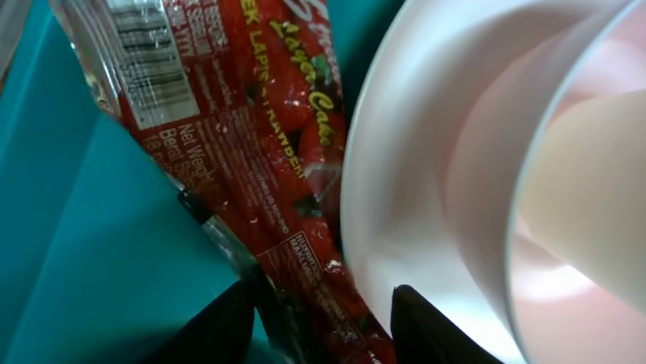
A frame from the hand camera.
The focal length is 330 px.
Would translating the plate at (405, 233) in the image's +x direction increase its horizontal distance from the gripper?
yes
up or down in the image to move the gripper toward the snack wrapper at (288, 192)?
up
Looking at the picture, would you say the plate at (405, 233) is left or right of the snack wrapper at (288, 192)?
right
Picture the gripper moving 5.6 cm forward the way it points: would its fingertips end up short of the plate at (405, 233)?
no
